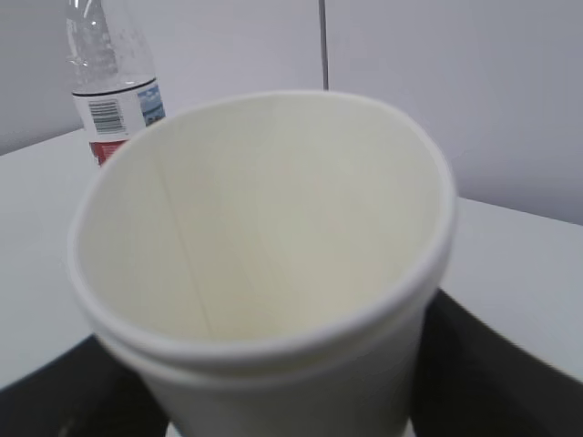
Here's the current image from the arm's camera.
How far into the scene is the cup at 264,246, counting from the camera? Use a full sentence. Along the camera's viewing axis, the cup at 264,246 is 13.4 cm out.
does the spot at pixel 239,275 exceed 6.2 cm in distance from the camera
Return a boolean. true
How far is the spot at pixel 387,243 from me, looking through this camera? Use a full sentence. Measured from the camera, the spot at pixel 387,243 is 11.1 cm away.
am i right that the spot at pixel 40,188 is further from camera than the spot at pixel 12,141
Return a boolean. false
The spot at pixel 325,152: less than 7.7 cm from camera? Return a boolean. false
